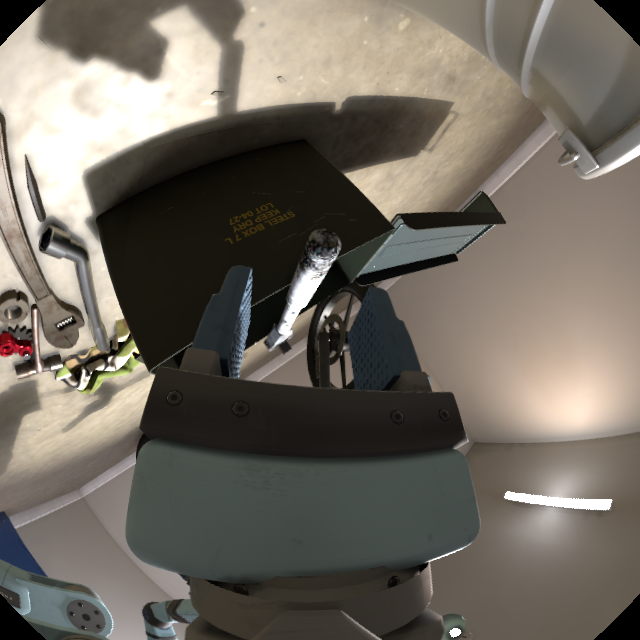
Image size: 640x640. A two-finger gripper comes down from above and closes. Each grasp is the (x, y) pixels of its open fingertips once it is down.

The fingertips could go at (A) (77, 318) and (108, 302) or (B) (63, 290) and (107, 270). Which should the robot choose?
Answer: B

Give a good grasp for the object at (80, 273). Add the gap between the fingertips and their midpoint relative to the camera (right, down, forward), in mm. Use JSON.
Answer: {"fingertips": [[75, 300], [102, 288]], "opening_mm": 43, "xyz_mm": [-301, -33, 232]}

